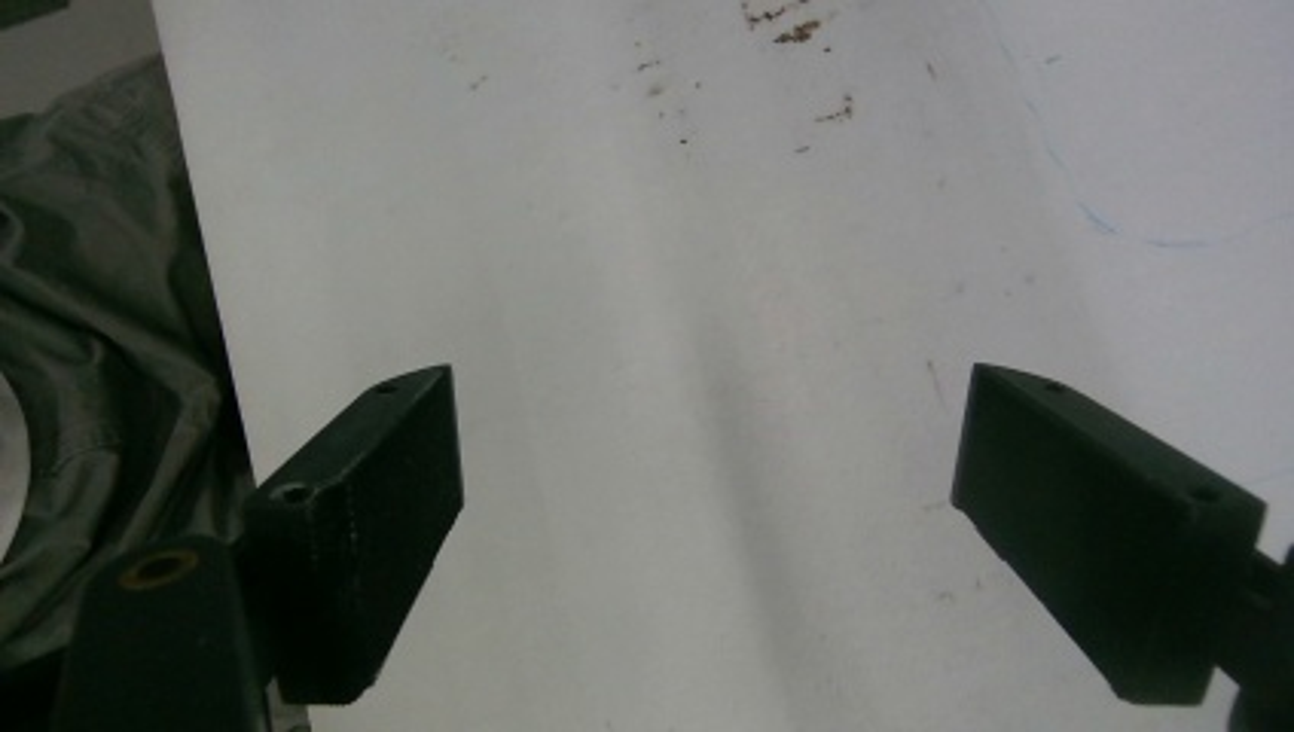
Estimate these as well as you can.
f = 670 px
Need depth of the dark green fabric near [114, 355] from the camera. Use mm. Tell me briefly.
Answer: Approximately 390 mm.
